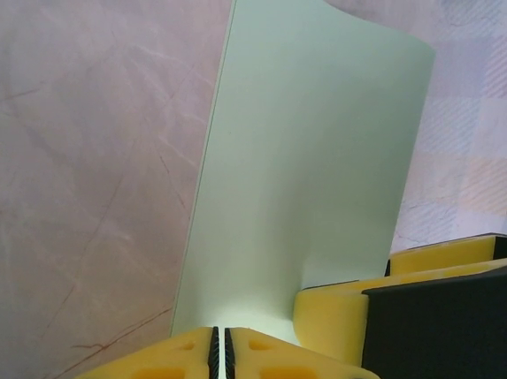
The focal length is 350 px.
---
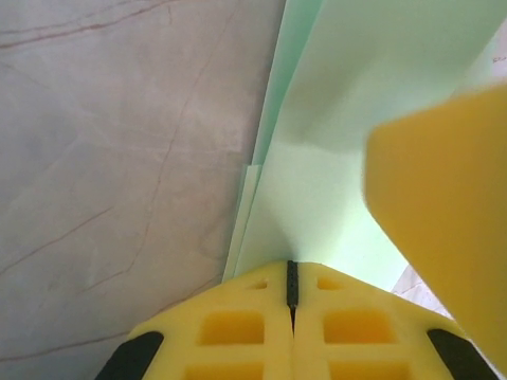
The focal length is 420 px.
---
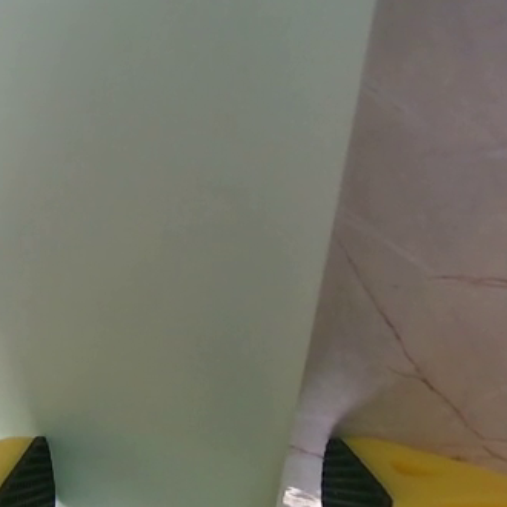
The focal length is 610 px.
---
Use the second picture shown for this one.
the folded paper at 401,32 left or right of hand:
Right
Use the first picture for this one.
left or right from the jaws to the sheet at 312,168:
Right
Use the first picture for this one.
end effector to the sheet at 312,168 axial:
0.046 metres
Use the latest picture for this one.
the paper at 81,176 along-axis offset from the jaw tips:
0.013 metres
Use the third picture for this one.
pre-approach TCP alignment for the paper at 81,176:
Left 0.016 metres, up 0.042 metres
